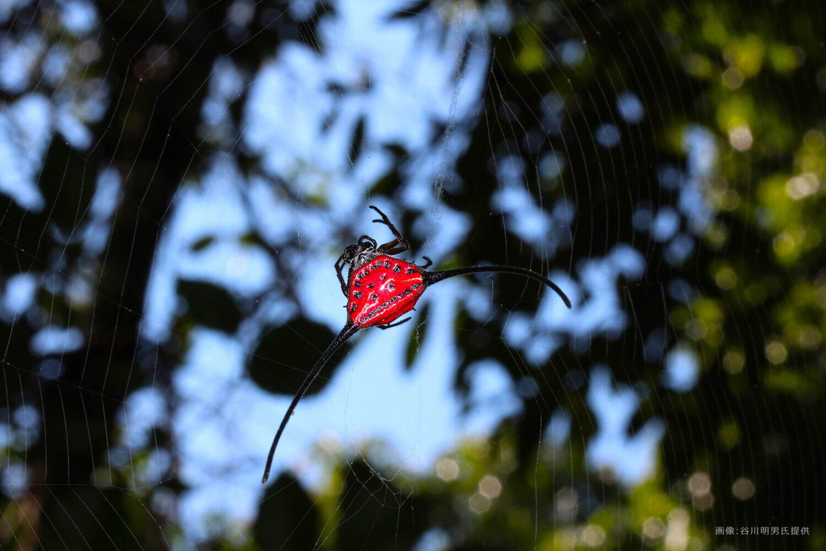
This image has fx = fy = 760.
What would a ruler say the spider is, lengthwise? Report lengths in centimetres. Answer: 3.3
